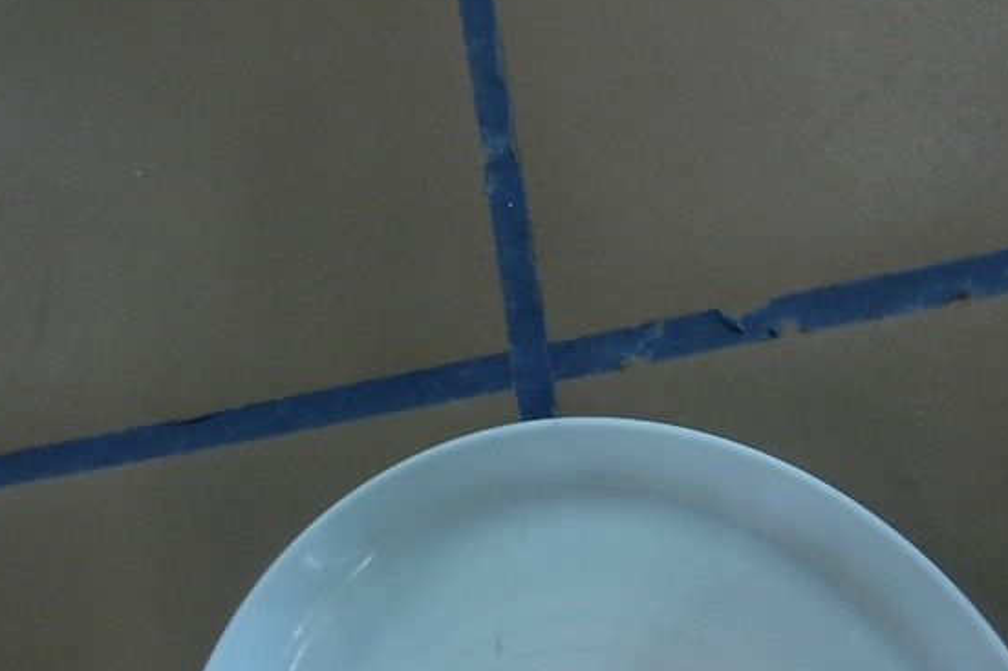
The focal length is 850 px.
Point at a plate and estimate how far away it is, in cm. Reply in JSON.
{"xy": [538, 556], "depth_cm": 19.4}
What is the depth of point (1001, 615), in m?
0.17
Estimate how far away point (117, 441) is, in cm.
23.5
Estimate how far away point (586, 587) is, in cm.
19.1
